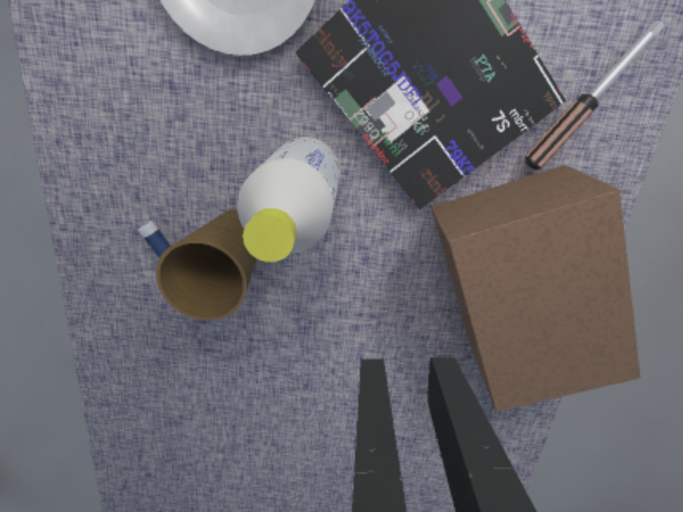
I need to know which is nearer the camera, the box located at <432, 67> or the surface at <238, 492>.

Pretty sure it's the box located at <432, 67>.

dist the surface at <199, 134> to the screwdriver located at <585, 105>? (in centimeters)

The distance is about 35.2 centimeters.

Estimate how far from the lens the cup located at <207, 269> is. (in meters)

It's roughly 0.406 meters from the lens.

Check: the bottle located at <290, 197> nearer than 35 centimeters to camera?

yes

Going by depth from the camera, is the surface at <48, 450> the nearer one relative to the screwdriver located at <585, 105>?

no

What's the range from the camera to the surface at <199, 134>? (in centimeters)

Maybe 40.3 centimeters.

